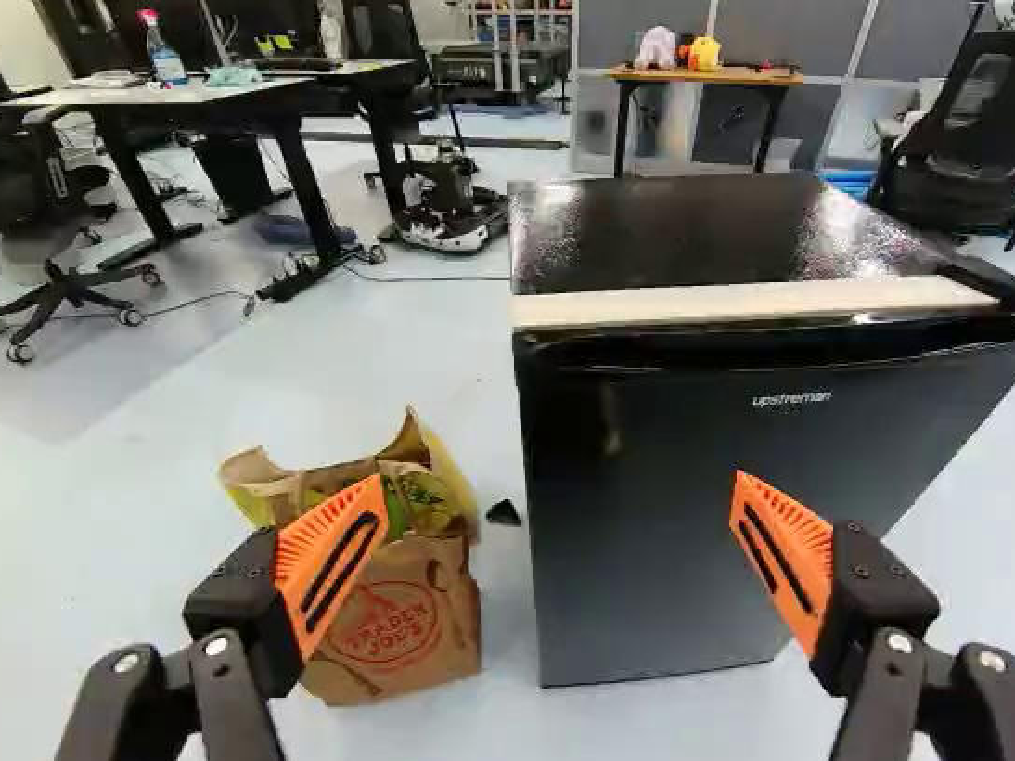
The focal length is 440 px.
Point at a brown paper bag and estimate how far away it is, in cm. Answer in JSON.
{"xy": [403, 624], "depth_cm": 73.8}
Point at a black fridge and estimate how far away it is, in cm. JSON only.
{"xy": [657, 522], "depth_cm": 46.9}
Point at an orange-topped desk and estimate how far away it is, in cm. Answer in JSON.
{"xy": [739, 75], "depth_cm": 230.2}
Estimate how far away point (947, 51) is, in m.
2.294
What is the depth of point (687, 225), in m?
0.479
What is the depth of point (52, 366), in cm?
154.9
